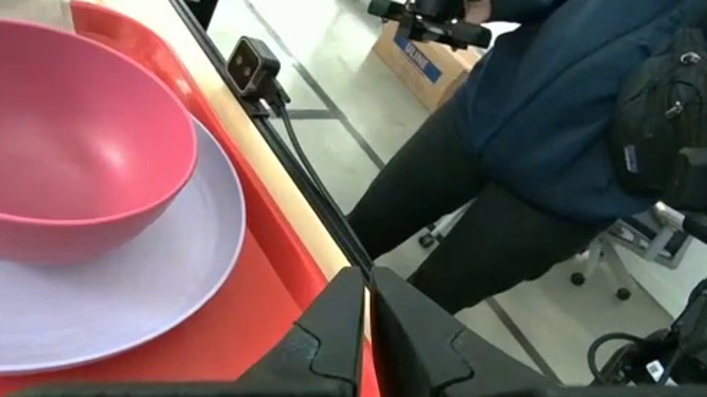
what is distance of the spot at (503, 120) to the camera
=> 0.683 metres
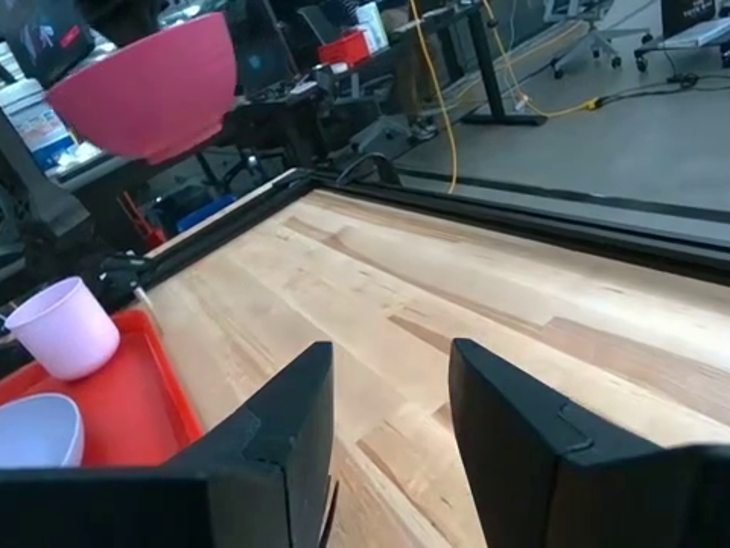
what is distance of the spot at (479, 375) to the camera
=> 0.085 metres
